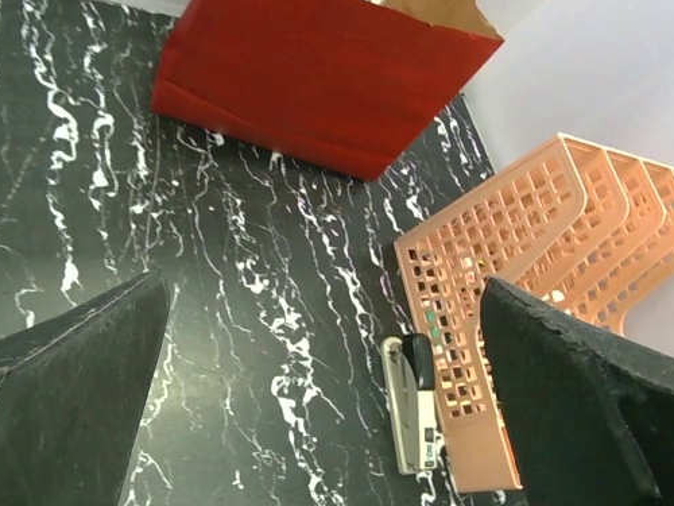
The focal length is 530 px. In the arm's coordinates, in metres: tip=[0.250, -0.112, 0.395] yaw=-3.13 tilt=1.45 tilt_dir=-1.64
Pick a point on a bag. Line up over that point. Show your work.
Bag: pixel (308, 72)
Going straight down, the gripper lands at: (65, 449)
Gap right in the image: about 0.117 m
Gap up in the image: about 0.350 m
Image right, in the arm's axes = (cos(yaw), sin(yaw)) = (cos(-3.13), sin(-3.13)) = (-1.000, -0.012)
Image up, in the arm's axes = (-sin(yaw), cos(yaw)) = (0.012, -1.000)
Move = gap right * image right + gap up * image up = 0.117 * (-1.000, -0.012) + 0.350 * (0.012, -1.000) = (-0.113, -0.351) m
Target = tip + move = (0.250, -0.112) + (-0.113, -0.351) = (0.137, -0.463) m
Length of the move = sqrt((-0.113)^2 + (-0.351)^2) = 0.369 m
Lined up to begin with (within 0.02 m)? 0.369 >= 0.02, so no
